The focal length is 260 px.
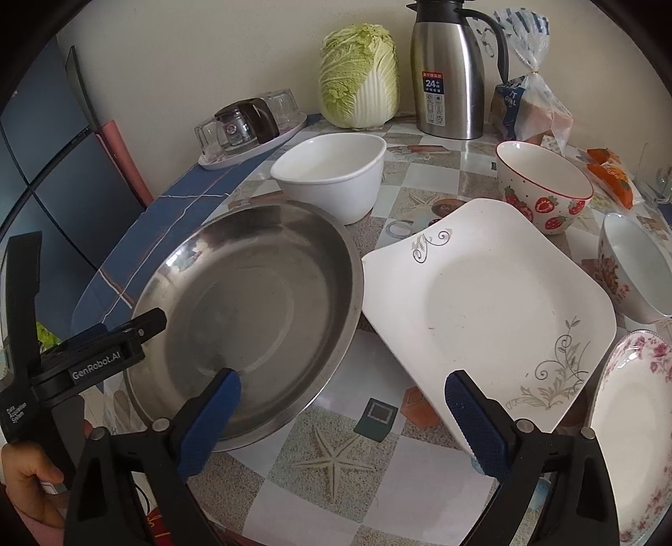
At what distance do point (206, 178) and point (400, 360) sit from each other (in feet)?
1.667

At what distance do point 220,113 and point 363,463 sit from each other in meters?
0.584

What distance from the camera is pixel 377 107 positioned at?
346 mm

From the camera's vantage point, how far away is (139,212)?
1029 millimetres

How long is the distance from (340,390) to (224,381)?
8.9cm

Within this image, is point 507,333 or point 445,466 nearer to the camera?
point 445,466

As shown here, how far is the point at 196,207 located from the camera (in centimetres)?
36.1

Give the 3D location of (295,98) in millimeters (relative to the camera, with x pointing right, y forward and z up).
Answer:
(-115, 507, 504)

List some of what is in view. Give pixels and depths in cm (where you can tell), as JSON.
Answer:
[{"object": "floral bowl", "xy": [634, 269]}, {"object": "round steel plate", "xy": [252, 303], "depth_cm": 21.9}, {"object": "strawberry bowl", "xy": [542, 189], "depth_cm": 15.4}, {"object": "plain white bowl", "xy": [332, 172]}, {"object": "steel thermos jug", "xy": [450, 72]}, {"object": "bagged loaf", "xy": [529, 109]}]

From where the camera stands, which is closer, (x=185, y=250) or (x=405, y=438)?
(x=405, y=438)

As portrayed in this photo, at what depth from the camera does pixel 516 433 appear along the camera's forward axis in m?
0.058

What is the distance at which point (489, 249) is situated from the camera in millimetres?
191

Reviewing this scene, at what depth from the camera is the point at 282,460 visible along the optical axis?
0.455ft

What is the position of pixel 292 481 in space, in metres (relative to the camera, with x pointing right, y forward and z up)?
(-0.030, 0.129, -0.116)

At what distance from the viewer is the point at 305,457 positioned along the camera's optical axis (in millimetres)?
139

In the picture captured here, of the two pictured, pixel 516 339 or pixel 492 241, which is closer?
pixel 516 339

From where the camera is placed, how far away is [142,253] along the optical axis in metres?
0.331

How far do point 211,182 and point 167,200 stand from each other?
0.405 feet
